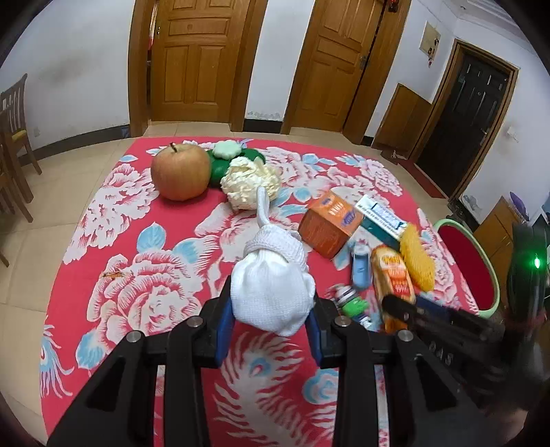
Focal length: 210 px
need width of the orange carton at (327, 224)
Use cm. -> roughly 4.8 centimetres
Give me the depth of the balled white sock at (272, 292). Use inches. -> roughly 3.3 inches
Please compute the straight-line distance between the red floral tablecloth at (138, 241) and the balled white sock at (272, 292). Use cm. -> roughly 16.9 centimetres
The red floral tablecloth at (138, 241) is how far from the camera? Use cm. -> roughly 18.3 centimetres
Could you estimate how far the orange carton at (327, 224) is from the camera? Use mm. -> roughly 195 millimetres
